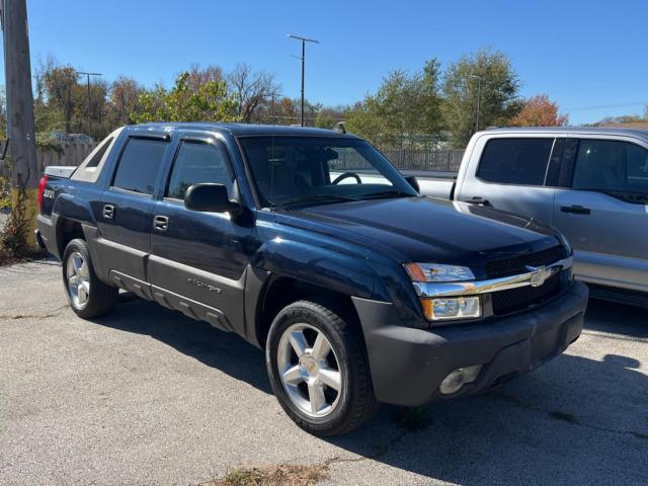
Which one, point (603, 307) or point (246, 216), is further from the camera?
point (603, 307)

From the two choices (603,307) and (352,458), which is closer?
(352,458)

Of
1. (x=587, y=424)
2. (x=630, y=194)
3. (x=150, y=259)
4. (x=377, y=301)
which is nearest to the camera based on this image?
(x=377, y=301)

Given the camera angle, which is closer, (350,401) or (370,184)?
(350,401)

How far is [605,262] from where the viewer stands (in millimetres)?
5520

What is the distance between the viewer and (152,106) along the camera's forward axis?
1583 centimetres

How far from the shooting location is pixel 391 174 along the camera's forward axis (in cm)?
490

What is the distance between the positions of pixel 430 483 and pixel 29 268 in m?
6.73

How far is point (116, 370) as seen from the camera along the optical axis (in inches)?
177

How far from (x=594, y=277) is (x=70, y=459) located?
464cm

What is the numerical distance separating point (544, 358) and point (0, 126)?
18957mm

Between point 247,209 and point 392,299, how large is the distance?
1.29 metres

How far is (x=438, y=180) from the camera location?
7.16 metres

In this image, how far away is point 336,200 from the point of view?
4.12m

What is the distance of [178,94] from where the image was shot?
14.8m

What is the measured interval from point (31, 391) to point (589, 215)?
16.1 ft

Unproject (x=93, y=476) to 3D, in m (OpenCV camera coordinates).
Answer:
(-1.17, 1.19, 3.04)

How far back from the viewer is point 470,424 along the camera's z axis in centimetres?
370

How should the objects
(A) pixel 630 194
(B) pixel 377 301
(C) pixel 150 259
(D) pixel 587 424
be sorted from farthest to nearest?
(A) pixel 630 194, (C) pixel 150 259, (D) pixel 587 424, (B) pixel 377 301

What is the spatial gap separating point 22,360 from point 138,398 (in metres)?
1.30

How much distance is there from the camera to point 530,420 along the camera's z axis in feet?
12.3

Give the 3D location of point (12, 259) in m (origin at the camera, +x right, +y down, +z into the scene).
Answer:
(-4.37, 0.23, 8.39)

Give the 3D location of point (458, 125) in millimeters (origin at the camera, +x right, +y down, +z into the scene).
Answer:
(9612, -8452, 42875)
